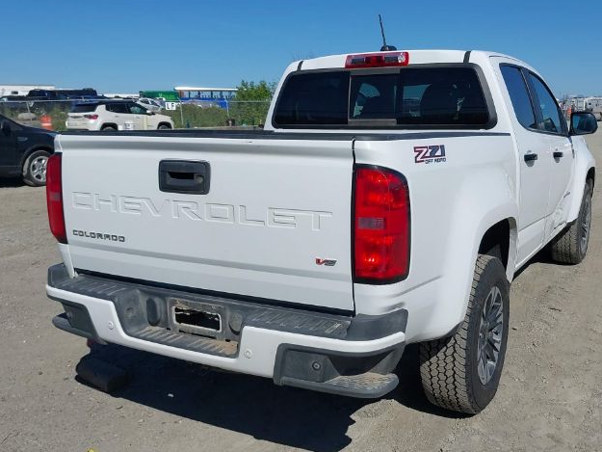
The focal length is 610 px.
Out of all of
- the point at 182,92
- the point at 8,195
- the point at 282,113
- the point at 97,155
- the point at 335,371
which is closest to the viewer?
the point at 335,371

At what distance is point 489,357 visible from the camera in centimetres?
351

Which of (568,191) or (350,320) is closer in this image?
(350,320)

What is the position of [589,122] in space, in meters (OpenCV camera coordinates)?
(2.57, -0.92, 5.41)

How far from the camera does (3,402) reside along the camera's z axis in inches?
144

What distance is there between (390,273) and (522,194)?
5.83 feet

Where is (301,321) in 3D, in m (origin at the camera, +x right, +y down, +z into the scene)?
(0.00, 0.41, 2.61)

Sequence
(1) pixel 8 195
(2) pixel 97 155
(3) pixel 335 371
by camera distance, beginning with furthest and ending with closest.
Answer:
(1) pixel 8 195
(2) pixel 97 155
(3) pixel 335 371

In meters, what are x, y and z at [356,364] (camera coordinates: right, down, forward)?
(0.23, 0.58, 2.55)

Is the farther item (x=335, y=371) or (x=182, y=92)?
(x=182, y=92)

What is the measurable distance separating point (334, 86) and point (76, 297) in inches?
97.8

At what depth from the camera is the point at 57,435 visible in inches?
130

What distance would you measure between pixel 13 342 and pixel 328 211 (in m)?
3.11

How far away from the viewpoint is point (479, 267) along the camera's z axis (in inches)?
128

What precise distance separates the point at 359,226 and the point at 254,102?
87.5 feet

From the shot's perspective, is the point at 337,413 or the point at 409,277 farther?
the point at 337,413

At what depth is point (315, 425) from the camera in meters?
3.38

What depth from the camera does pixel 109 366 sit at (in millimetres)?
3944

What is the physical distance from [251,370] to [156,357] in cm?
180

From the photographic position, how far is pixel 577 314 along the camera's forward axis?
4.87 metres

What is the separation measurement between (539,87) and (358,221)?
3.32 metres

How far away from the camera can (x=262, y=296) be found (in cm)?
277

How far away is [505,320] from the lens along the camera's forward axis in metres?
3.64
